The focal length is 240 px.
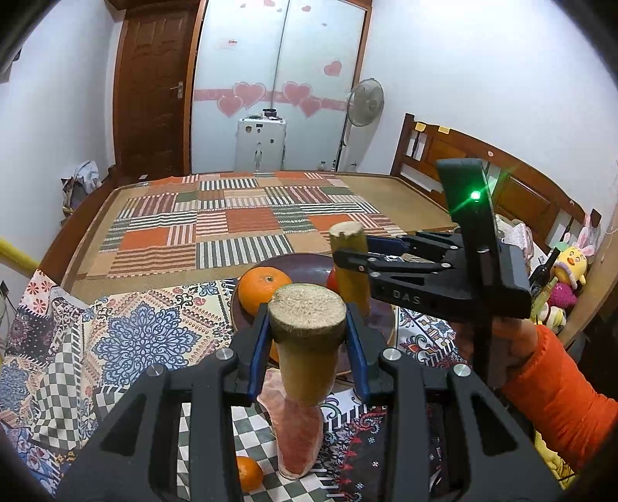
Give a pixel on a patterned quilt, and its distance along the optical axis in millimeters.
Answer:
[128,332], 214 millimeters

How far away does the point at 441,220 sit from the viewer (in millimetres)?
1159

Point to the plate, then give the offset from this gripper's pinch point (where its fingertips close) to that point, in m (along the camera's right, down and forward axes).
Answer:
(301, 267), offset (-0.011, -0.009, 0.212)

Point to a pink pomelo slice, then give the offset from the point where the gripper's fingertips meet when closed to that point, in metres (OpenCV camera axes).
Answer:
(297, 436), offset (-0.009, 0.117, 0.017)

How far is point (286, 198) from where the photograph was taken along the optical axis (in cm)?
103.3

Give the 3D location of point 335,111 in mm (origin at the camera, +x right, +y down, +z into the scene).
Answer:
(254, -1328, 2011)

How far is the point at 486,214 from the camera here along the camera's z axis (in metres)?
0.108

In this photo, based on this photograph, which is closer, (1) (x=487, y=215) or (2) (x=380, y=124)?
(1) (x=487, y=215)

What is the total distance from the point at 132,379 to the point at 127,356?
3.2 centimetres

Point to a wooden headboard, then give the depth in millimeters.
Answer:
(501, 178), 940 millimeters

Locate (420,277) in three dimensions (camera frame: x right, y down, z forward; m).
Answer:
(0.077, 0.019, 0.152)

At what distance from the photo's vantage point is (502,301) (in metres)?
0.110

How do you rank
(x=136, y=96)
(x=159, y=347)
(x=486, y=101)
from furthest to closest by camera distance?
(x=136, y=96) > (x=486, y=101) > (x=159, y=347)

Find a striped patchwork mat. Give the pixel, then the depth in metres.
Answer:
(240, 220), 0.821 metres

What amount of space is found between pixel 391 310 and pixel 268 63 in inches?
83.39

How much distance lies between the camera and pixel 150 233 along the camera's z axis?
67.8 centimetres

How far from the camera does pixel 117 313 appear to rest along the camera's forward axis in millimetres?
231

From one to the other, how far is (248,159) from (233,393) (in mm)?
1806

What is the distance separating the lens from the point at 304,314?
0.337 ft

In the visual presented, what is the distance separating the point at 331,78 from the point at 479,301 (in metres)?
2.331

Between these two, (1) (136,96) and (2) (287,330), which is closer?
(2) (287,330)

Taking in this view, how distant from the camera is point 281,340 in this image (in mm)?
103
